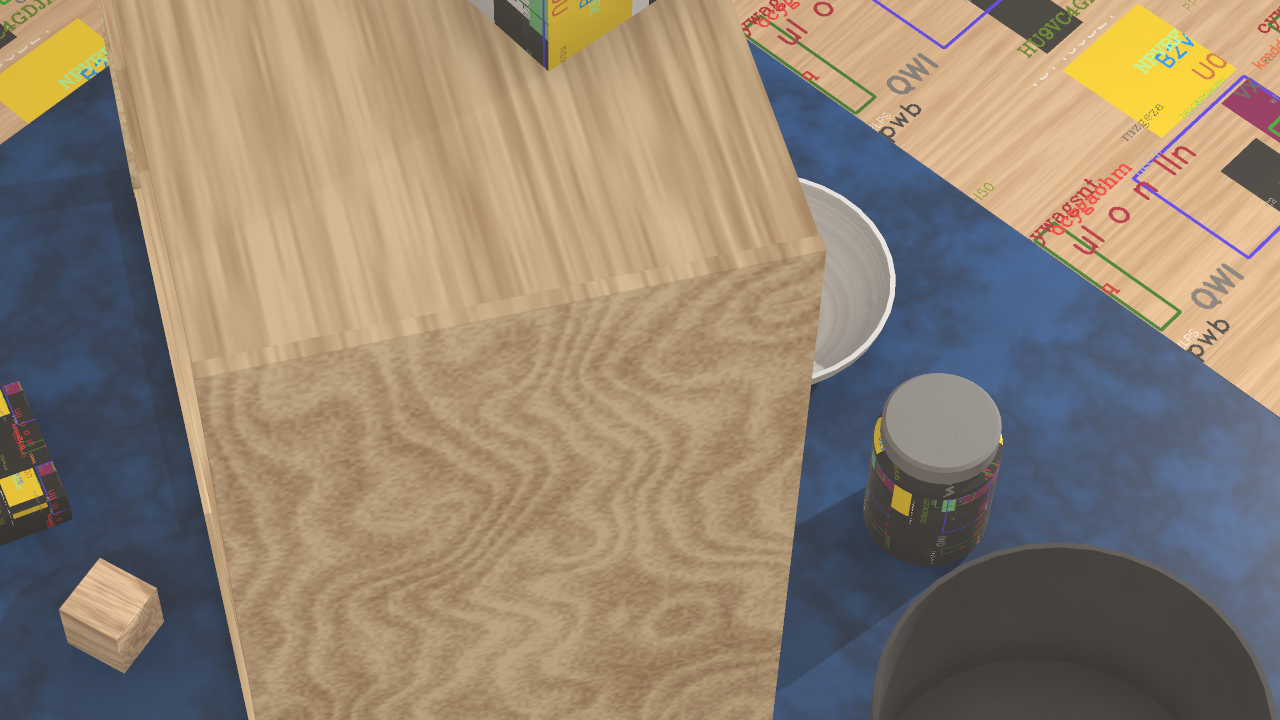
Q1. Which is further into the scene, point [1196, 265] or point [16, 681]? Answer in a sentence.
A1. Point [1196, 265] is the more distant one.

Q2. If you measured from the camera, would point [661, 477] or the jar at pixel [933, 469] be closer? Answer in a sentence.
A2. The nearer one is point [661, 477].

Q3. Depth of point [690, 704] from the viewer, in metres? Tell me briefly.
A3. Depth: 1.42 m.

Q4. What's the range from the camera to point [787, 632], in metres? Answer in a sentence.
A4. It's about 1.65 m away.

Q5. If I drew a straight line from the jar at pixel [933, 469] to the cube at pixel [111, 615], how long would it be, in metres? Tell me briefly.
A5. Straight line: 0.44 m.

Q6. the depth at the cube at pixel [111, 615], in metres? Answer in a sentence.
A6. That's 1.60 m.

Q7. Which object has the greater depth, point [724, 283] or point [821, 367]? Tell me briefly.
A7. Farther: point [821, 367]

